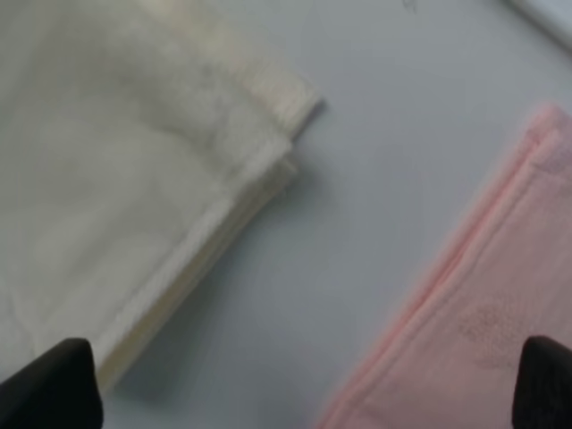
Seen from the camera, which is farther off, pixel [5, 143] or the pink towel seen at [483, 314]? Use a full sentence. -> Between the pink towel seen at [483, 314] and pixel [5, 143], the one that lies farther from the camera is the pink towel seen at [483, 314].
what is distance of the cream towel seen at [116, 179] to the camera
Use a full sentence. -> From where the picture was taken, the cream towel seen at [116, 179] is about 17.3 cm away.
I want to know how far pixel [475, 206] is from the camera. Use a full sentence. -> Seen from the camera, pixel [475, 206] lies at a depth of 19.7 cm.
